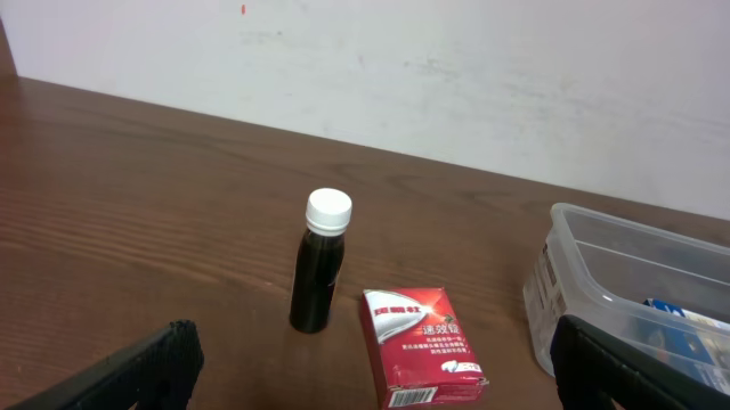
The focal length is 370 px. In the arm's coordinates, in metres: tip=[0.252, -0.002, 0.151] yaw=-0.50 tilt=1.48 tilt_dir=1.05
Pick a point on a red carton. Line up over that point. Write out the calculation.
Red carton: at (427, 370)
Going straight down, the gripper lands: below the picture
Offset right in the picture ≈ 0.070 m
Offset up in the picture ≈ 0.087 m
Picture right, in the arm's axes = (cos(yaw), sin(yaw)) = (cos(-0.50), sin(-0.50)) = (0.878, -0.479)
Picture up, in the arm's axes = (-sin(yaw), cos(yaw)) = (0.479, 0.878)
Move = offset right × picture right + offset up × picture up = 0.070 × (0.878, -0.479) + 0.087 × (0.479, 0.878) = (0.103, 0.043) m
Goal = tip + move = (0.252, -0.002) + (0.103, 0.043) = (0.355, 0.041) m
Length of the move = √(0.103² + 0.043²) = 0.112 m
Lined up already (within 0.02 m)? 0.112 ≥ 0.02, so no
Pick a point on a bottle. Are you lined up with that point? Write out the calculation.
Bottle: at (321, 255)
Going straight down, the gripper lands: below the picture
Offset right in the picture ≈ -0.013 m
Offset up in the picture ≈ 0.132 m
Picture right, in the arm's axes = (cos(yaw), sin(yaw)) = (cos(-0.50), sin(-0.50)) = (0.878, -0.479)
Picture up, in the arm's axes = (-sin(yaw), cos(yaw)) = (0.479, 0.878)
Move = offset right × picture right + offset up × picture up = -0.013 × (0.878, -0.479) + 0.132 × (0.479, 0.878) = (0.052, 0.122) m
Goal = tip + move = (0.252, -0.002) + (0.052, 0.122) = (0.304, 0.120) m
Length of the move = √(0.052² + 0.122²) = 0.133 m
Lined up (within 0.02 m)? 0.133 ≥ 0.02, so no
